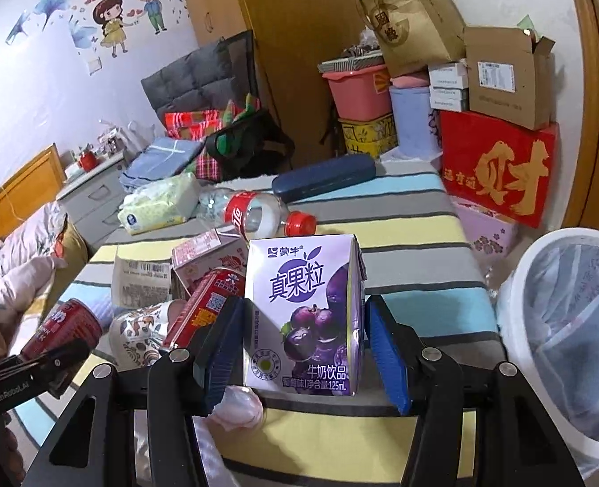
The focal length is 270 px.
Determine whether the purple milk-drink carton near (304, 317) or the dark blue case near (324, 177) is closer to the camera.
the purple milk-drink carton

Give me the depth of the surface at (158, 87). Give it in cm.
about 76.4 cm

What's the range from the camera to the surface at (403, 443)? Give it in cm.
about 11.9 cm

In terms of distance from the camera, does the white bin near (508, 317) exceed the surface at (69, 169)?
no

